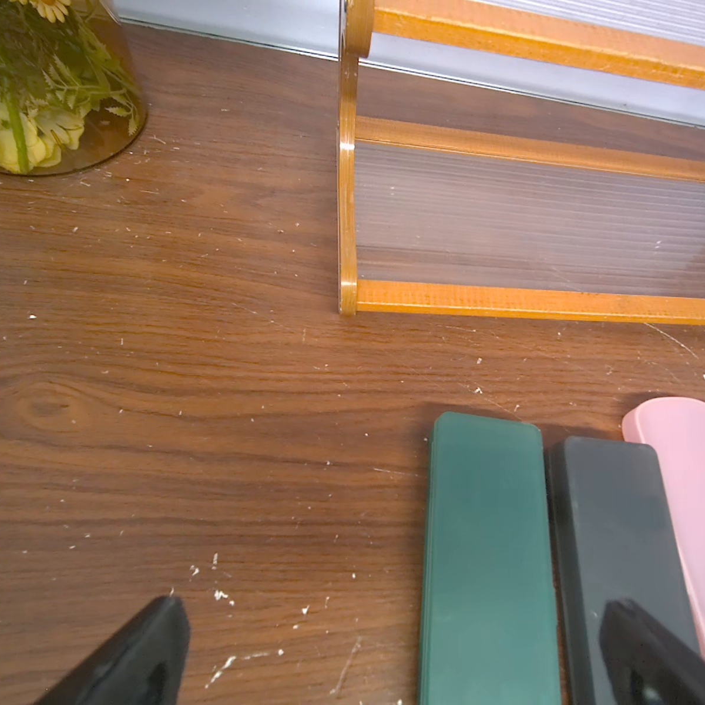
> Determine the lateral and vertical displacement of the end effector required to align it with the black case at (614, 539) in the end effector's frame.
right 12.4 cm, down 9.6 cm
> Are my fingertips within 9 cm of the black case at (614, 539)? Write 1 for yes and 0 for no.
0
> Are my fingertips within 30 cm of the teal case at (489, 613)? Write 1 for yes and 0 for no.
1
